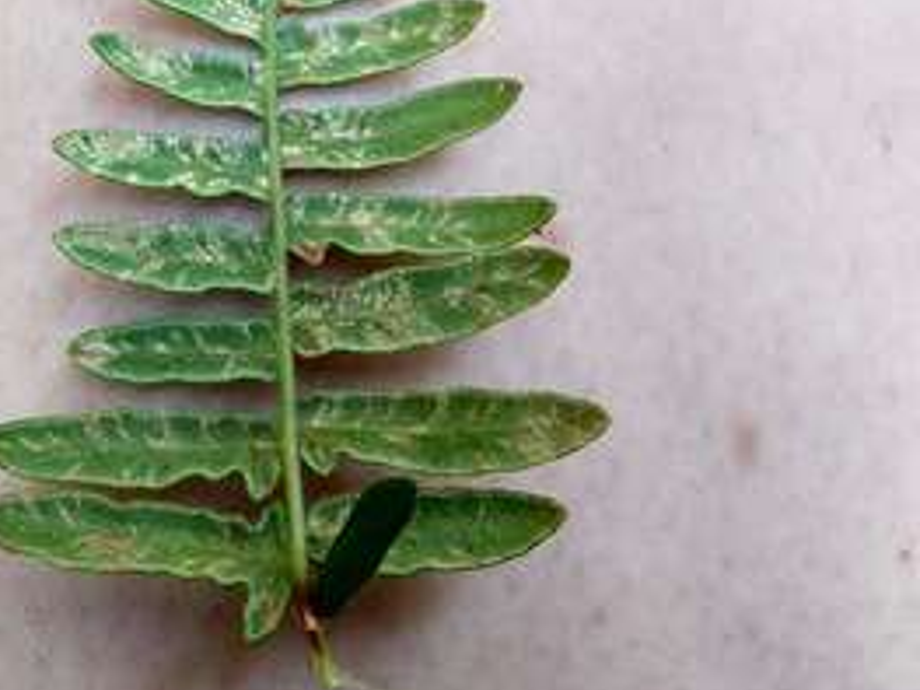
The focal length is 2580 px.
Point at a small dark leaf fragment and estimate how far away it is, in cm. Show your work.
Position in the image: (365, 541)
Opposite edges: (316, 614), (404, 478)
Apparent span = √((404 - 316)² + (614 - 478)²) = 162 px
Actual span ≈ 1.6 cm
Distance from the camera = focal length · actual span / apparent span = 2580 · 1.6 / 162 = 25.5 cm
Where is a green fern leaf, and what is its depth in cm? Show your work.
Position in the image: (330, 320)
Opposite edges: (82, 366), (568, 271)
Apparent span = √((568 - 82)² + (366 - 271)²) = 495 px
Actual span ≈ 5.4 cm
Distance from the camera = focal length · actual span / apparent span = 2580 · 5.4 / 495 = 28.1 cm
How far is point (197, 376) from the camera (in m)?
0.279
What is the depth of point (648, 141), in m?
0.303
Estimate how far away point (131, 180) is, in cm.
29.0
